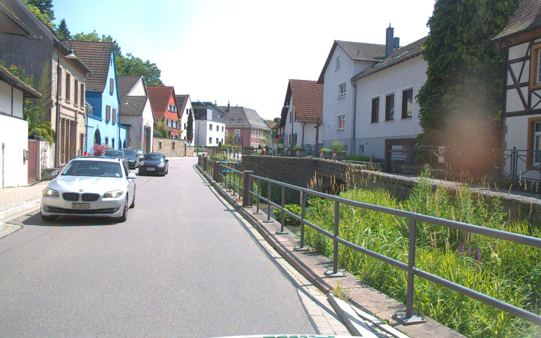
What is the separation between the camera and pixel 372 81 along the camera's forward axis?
34.3 m

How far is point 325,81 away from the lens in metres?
45.2

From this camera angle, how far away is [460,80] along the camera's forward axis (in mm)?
22363

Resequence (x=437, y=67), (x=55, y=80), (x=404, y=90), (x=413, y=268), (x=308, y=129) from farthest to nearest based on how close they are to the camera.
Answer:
(x=308, y=129), (x=404, y=90), (x=55, y=80), (x=437, y=67), (x=413, y=268)

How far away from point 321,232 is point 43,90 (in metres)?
21.5

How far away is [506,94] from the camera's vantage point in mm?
18726

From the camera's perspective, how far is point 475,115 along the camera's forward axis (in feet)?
69.5

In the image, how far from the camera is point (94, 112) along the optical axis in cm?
4309

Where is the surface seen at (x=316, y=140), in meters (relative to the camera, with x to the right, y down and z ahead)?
(4.74, -2.78, 52.52)

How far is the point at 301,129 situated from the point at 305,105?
2936mm

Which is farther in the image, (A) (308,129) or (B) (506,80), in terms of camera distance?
(A) (308,129)

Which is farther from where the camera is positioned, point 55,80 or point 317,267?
point 55,80

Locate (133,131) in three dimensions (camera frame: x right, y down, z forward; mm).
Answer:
(-18568, -4312, 59584)

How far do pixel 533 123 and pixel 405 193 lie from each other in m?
7.73

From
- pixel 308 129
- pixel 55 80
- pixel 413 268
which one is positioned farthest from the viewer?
pixel 308 129

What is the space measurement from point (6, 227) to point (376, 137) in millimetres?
27412

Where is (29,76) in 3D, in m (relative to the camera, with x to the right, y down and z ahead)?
(-13.24, -4.63, 24.57)

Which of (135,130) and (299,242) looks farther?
(135,130)

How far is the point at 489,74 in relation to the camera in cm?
2118

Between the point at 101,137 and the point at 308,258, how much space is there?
40.0m

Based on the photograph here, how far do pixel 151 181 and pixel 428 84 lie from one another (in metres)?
15.7

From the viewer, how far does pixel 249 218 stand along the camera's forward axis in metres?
12.2

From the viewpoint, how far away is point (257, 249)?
26.2 ft
